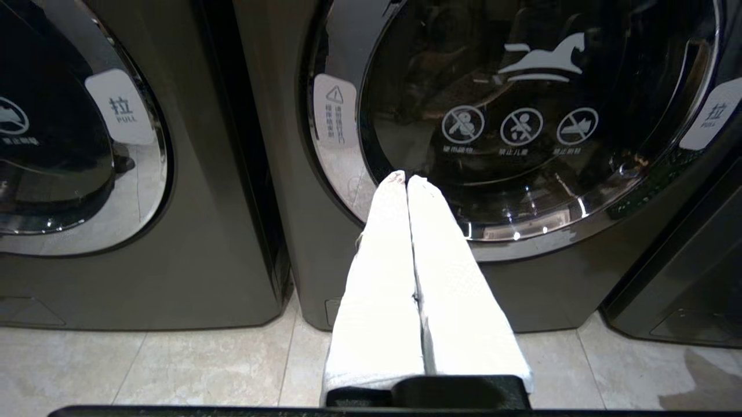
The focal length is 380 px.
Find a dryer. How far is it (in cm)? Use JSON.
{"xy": [552, 105], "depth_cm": 47.0}
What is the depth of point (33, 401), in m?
0.811
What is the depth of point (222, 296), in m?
0.783
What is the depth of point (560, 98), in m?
0.465
